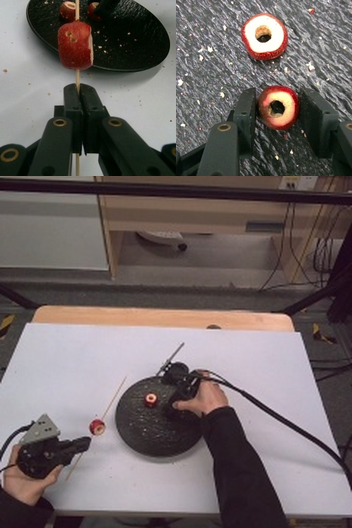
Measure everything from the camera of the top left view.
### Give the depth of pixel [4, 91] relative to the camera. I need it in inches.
Approximately 5.9 in.

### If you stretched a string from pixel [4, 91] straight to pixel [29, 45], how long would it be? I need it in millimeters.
~75 mm

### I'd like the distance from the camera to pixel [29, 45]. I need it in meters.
Roughly 0.197 m.

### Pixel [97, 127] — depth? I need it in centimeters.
7.8 cm or so.

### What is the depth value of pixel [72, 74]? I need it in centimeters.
The depth is 18.8 cm.

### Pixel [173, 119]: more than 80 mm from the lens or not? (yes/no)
Yes.

